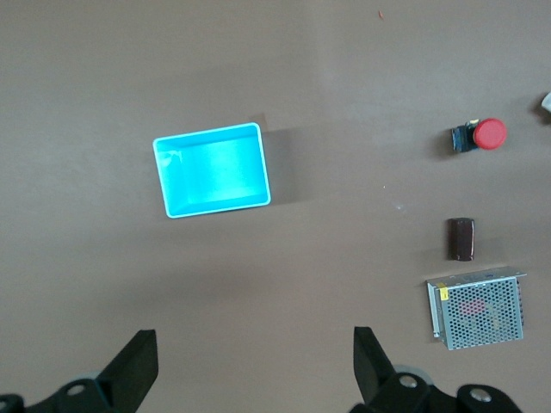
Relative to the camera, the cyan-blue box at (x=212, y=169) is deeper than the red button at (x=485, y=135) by 95 mm.
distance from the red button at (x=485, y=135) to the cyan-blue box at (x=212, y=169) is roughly 375 mm
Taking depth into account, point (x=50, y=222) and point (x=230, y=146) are 321 mm apart.
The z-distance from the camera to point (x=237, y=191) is 515 mm.
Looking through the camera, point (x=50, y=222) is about 538 mm away.
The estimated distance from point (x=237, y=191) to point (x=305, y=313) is 224 mm.
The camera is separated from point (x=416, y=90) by 480 mm.
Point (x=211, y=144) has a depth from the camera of 505 mm.
